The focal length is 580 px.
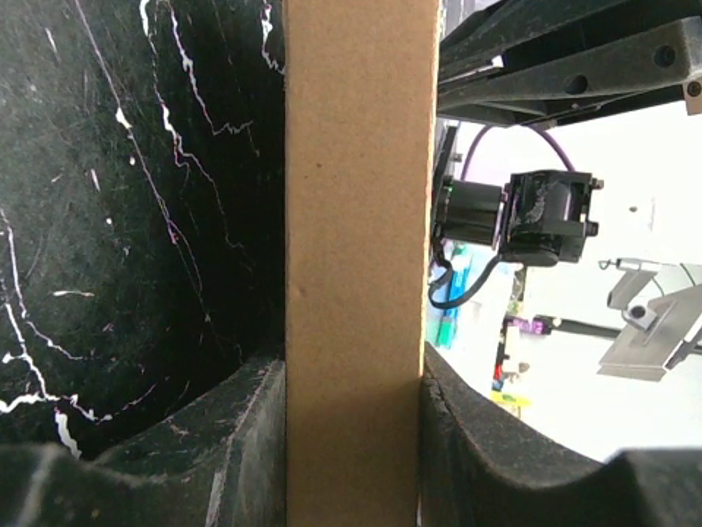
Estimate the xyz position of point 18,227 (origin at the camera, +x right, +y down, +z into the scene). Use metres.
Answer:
(-0.049, -0.005, 0.084)

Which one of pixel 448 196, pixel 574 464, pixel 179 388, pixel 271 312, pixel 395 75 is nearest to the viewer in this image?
pixel 574 464

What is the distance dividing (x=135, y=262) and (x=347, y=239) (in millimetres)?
42

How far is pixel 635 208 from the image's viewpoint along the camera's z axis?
0.51 m

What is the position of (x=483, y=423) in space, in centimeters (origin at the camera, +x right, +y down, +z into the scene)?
(2.1, 2.5, 8.8)

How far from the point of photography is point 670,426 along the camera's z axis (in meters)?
3.38

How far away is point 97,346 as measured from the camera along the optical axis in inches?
4.16

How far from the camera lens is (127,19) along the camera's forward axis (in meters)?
0.10

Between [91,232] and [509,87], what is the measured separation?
192 millimetres

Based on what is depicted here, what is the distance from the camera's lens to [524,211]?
0.54m

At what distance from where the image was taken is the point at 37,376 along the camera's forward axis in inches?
3.64

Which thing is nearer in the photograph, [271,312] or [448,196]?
[271,312]

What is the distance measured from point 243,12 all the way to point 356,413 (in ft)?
0.32

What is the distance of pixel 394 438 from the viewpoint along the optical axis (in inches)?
4.81

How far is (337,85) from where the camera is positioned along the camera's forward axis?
0.11 m

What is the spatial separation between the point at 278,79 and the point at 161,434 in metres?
0.11

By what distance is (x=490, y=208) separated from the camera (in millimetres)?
557

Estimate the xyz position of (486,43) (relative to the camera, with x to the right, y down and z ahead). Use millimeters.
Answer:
(56, -91, 237)

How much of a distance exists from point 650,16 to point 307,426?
20.3 cm

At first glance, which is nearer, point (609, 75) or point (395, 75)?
point (395, 75)

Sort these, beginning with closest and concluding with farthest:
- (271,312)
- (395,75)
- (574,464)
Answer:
(574,464) → (395,75) → (271,312)
